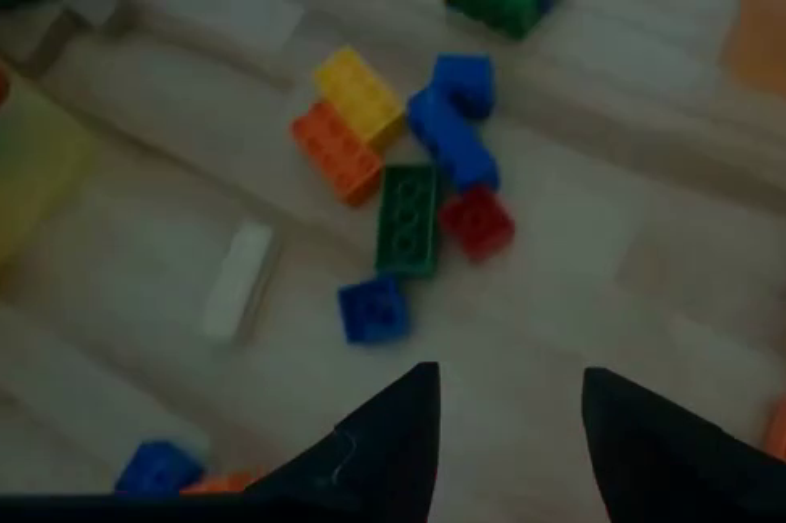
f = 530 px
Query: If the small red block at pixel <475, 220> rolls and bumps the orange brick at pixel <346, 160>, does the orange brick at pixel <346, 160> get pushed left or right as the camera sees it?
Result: Left
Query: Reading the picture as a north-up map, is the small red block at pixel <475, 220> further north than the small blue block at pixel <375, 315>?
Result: Yes
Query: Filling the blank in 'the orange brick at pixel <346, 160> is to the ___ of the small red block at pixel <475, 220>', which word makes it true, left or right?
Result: Left
